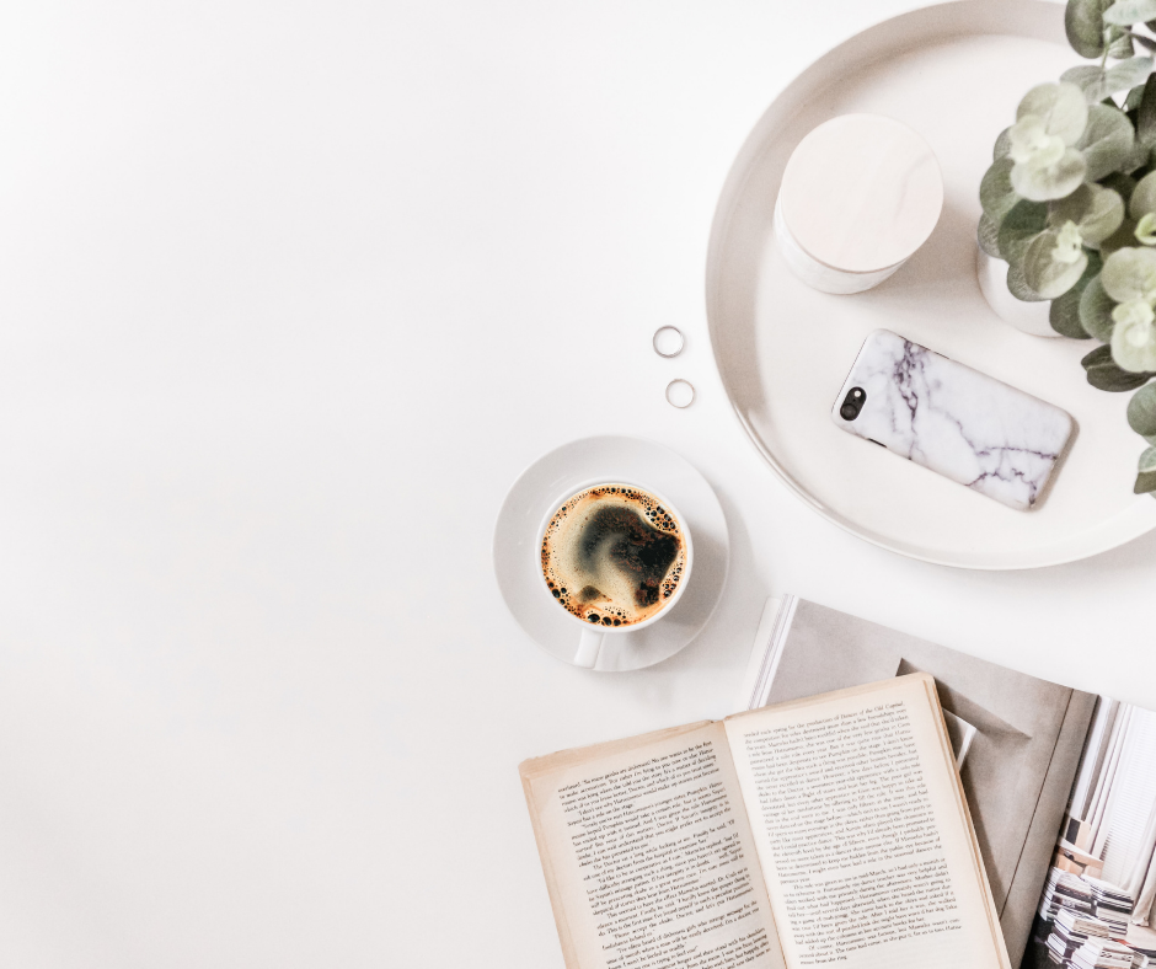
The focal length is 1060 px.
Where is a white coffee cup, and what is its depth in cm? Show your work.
Location: (603, 631)
Edges: (585, 668), (640, 483)
Apparent span = sqrt((640 - 585)^2 + (668 - 483)^2) = 193 px
True span: about 11.9 cm
Distance = focal length * true span / apparent span = 1060 * 11.9 / 193 = 65.4 cm
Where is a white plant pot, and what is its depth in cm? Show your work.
Location: (1007, 300)
Edges: (975, 247), (1047, 336)
Apparent span = sqrt((1047 - 975)^2 + (336 - 247)^2) = 114 px
True span: about 6.6 cm
Distance = focal length * true span / apparent span = 1060 * 6.6 / 114 = 61.4 cm
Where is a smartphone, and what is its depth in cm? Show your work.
Location: (952, 421)
Edges: (851, 374), (1055, 465)
Apparent span = sqrt((1055 - 851)^2 + (465 - 374)^2) = 223 px
True span: about 13.5 cm
Distance = focal length * true span / apparent span = 1060 * 13.5 / 223 = 64.2 cm
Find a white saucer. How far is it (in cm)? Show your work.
Location: (609, 469)
Edges: (498, 520), (724, 574)
Apparent span = sqrt((724 - 498)^2 + (574 - 520)^2) = 232 px
True span: about 15.1 cm
Distance = focal length * true span / apparent span = 1060 * 15.1 / 232 = 69.0 cm
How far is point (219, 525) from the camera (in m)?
0.733
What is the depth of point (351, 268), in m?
0.717
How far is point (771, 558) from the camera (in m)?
0.697
